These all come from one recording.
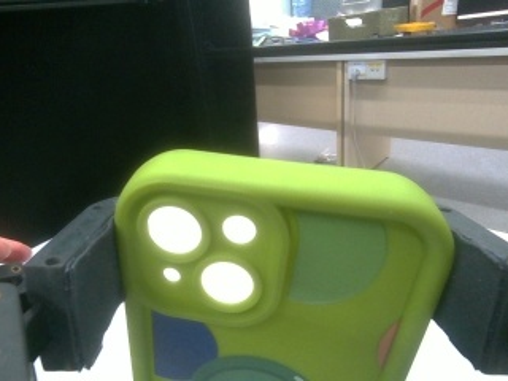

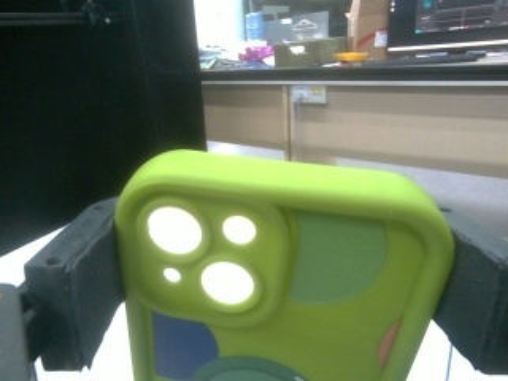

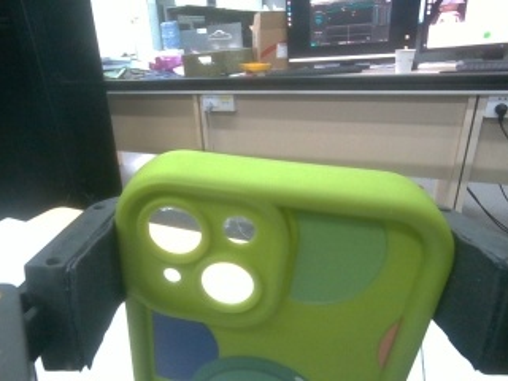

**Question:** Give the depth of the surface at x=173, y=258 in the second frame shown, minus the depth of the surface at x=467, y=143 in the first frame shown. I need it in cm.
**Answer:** -142 centimeters

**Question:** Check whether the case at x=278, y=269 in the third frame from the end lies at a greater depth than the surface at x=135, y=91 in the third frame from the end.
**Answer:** No

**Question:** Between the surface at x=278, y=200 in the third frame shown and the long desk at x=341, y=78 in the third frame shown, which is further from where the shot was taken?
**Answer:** The long desk at x=341, y=78 in the third frame shown

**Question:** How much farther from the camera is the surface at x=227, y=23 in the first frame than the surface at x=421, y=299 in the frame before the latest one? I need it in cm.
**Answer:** 130 centimeters

